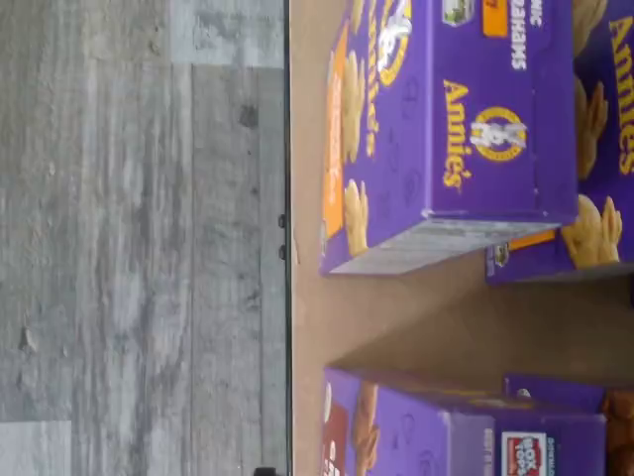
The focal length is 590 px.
Q: What's the depth to the spot at pixel (265, 139)?
A: 43.9 cm
Q: In this picture, how far from the camera is the spot at pixel (584, 125)?
A: 27.4 cm
Q: Would you say the spot at pixel (200, 112) is behind the spot at pixel (541, 45), depth-wise, from the camera's view?
A: yes
Q: What's the range from the camera to the spot at pixel (185, 310)?
A: 41.3 cm
